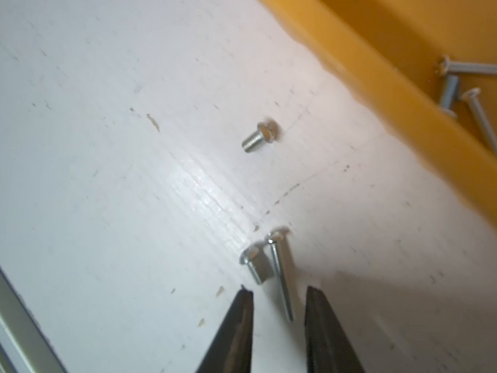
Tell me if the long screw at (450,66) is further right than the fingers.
yes
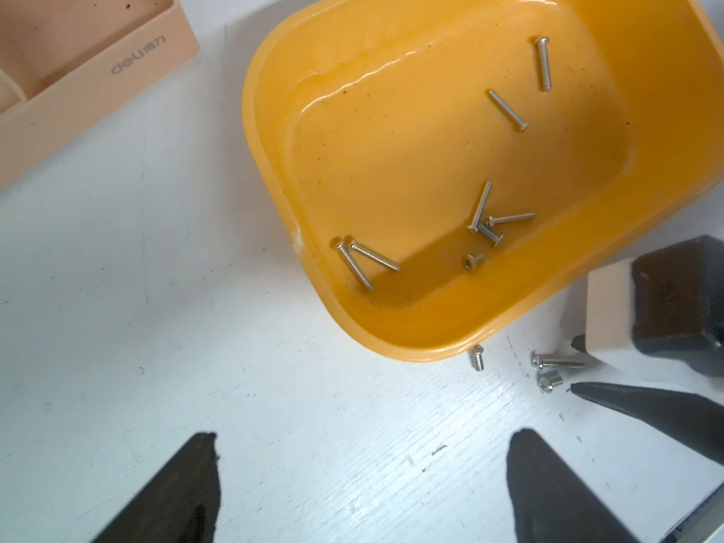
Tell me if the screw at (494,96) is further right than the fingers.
yes
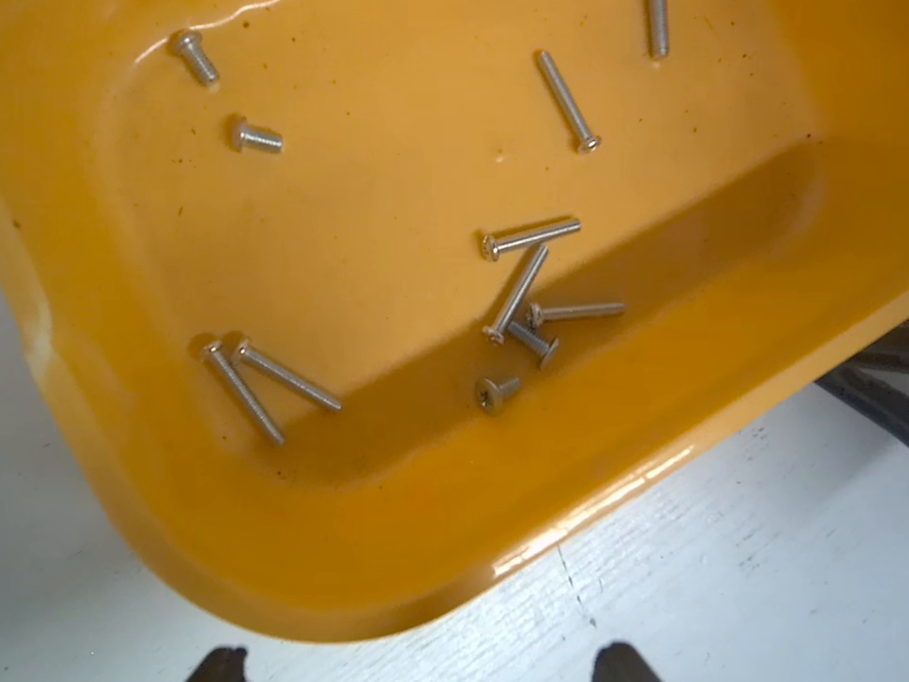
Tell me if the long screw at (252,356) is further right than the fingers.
no
